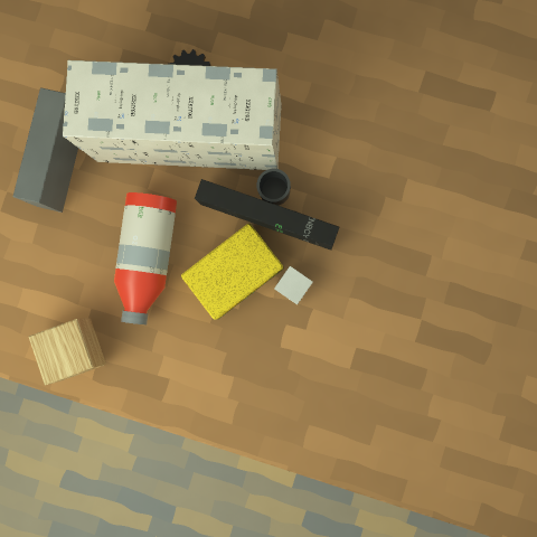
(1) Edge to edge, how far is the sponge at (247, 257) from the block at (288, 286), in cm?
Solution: 0.6
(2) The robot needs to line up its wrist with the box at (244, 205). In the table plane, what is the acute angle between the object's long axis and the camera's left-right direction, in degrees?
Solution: 20
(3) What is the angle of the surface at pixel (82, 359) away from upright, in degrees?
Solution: 89
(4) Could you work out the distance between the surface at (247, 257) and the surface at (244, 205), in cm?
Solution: 6.3
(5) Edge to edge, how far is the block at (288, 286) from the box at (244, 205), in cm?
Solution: 3.6
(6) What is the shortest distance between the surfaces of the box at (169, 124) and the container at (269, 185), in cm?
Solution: 0.5
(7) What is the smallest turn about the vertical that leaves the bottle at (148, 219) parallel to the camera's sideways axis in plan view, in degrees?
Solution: 82
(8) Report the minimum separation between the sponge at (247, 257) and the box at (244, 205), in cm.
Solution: 0.4
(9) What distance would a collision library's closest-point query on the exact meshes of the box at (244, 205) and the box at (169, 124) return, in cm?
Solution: 2.3
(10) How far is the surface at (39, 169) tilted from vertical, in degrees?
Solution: 90
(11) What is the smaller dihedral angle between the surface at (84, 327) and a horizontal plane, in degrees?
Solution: 89
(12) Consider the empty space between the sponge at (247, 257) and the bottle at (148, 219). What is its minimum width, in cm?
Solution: 1.7
